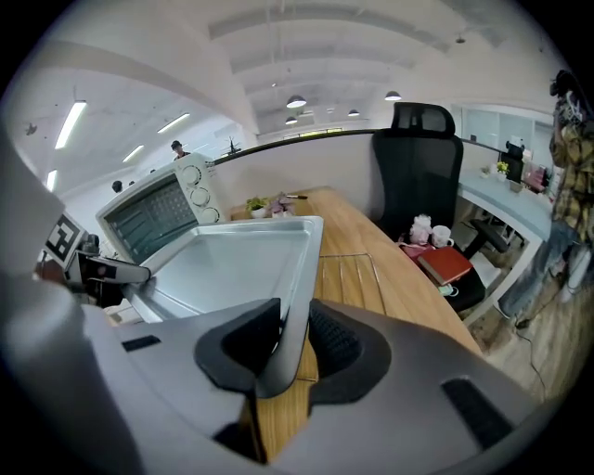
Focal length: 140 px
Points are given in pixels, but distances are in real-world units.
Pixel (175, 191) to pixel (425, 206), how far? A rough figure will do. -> Roughly 47 in.
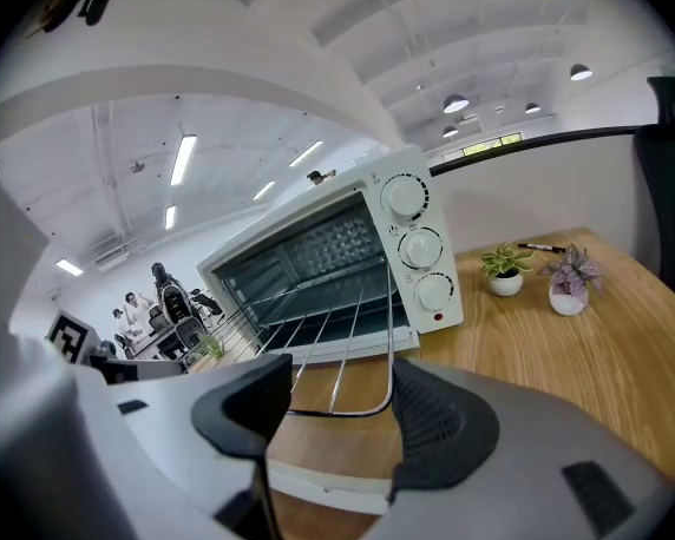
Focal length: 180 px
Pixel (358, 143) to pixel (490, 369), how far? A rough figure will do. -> Roughly 207 in.
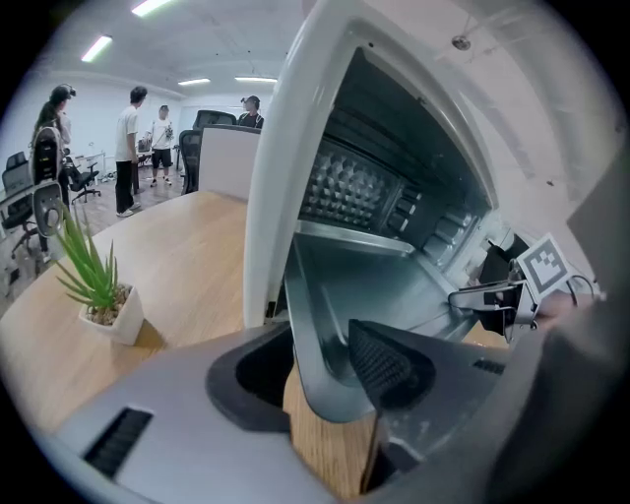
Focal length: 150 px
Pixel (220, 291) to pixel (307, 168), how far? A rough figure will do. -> Roughly 7 in.
